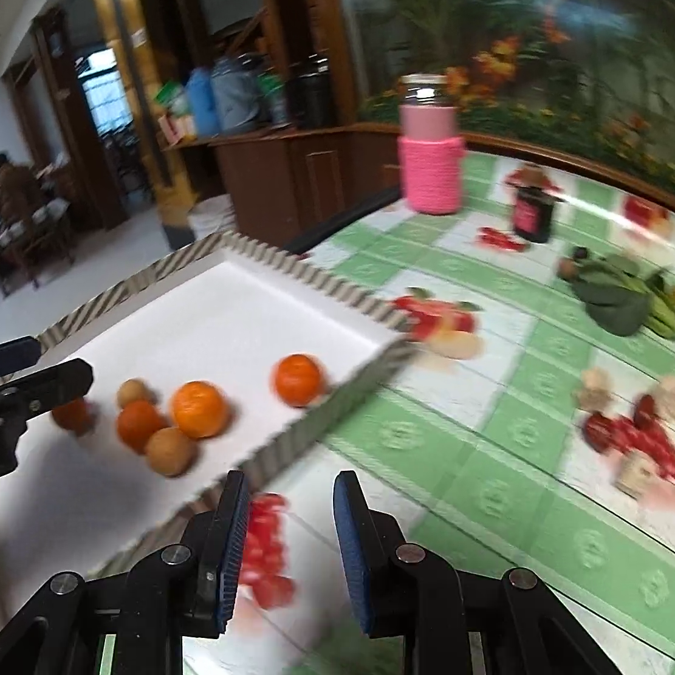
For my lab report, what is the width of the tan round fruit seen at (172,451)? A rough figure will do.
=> 3 centimetres
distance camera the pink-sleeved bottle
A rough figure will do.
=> 35 centimetres
